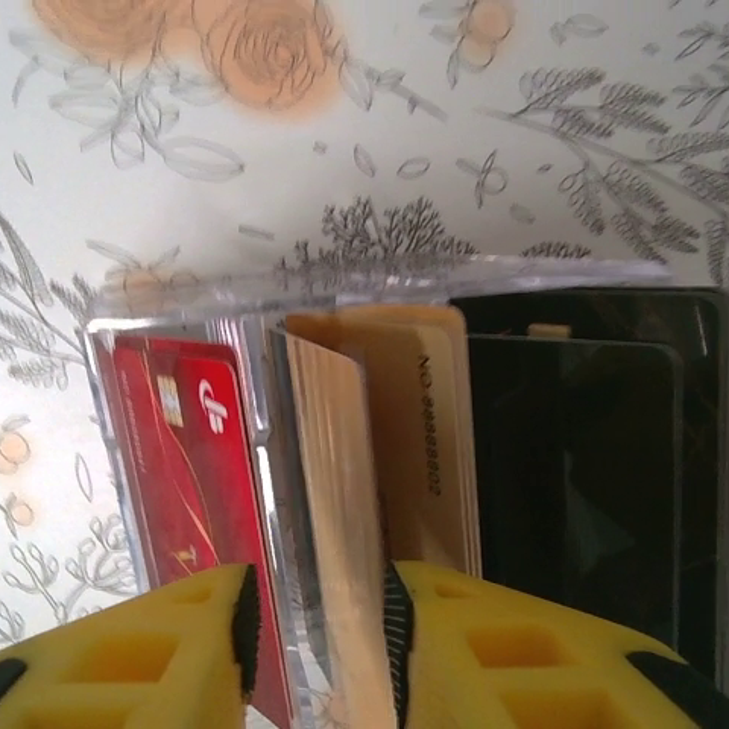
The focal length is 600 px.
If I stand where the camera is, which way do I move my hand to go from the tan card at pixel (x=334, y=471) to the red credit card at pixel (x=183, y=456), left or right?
left
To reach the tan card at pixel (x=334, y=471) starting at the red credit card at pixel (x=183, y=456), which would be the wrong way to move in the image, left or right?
left
